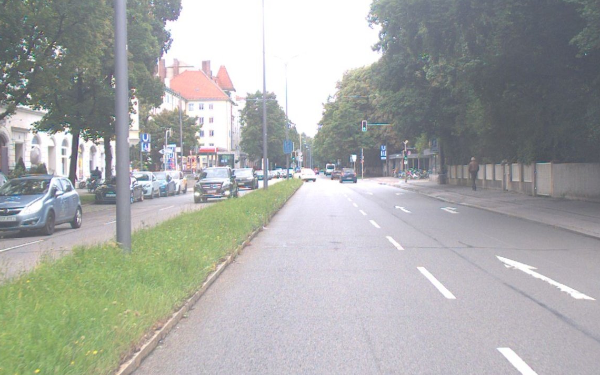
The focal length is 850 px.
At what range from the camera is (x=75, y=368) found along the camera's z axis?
211 inches

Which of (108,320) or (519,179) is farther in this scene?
(519,179)

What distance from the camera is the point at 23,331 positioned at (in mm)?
6112

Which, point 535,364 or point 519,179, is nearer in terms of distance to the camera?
point 535,364

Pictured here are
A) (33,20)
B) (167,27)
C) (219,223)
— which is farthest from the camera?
(167,27)

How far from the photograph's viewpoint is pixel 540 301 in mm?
9717

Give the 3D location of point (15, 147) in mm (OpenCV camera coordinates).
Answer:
(-18287, -2491, 55493)

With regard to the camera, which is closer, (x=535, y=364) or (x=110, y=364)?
(x=110, y=364)

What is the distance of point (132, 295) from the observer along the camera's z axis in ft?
26.3

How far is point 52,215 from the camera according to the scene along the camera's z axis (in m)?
22.1

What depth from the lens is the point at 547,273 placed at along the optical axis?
12.6m

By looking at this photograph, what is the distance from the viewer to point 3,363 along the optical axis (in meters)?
5.42

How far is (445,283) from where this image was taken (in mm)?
11377

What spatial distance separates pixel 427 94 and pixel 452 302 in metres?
47.7

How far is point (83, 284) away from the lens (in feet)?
27.6

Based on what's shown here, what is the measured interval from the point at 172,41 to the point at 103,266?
145ft

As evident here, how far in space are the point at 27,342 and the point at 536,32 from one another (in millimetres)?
23506

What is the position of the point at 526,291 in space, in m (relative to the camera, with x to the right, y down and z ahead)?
(2.85, 1.25, 10.59)

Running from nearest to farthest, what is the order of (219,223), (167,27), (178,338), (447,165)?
(178,338)
(219,223)
(167,27)
(447,165)

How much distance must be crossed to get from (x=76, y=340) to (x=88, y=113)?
3788cm

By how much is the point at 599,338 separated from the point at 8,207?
17.5m

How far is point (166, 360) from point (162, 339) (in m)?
0.56

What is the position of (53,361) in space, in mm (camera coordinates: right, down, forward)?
(-1487, 1002, 5247)
